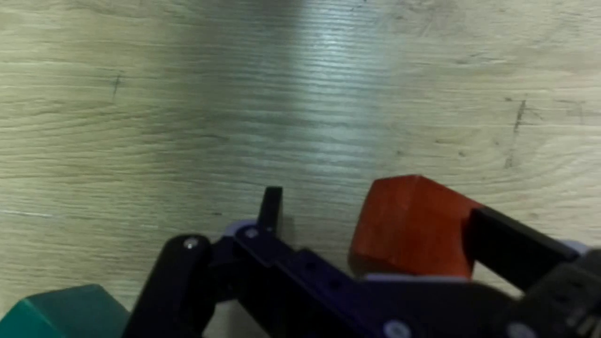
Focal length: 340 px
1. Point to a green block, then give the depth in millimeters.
x=68, y=311, 140 millimetres
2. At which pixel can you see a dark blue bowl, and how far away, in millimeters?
I can't answer that: there isn't a dark blue bowl in the photo.
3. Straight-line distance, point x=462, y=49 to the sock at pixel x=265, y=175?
No sock in view, so I can't say.
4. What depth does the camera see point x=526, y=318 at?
73 millimetres
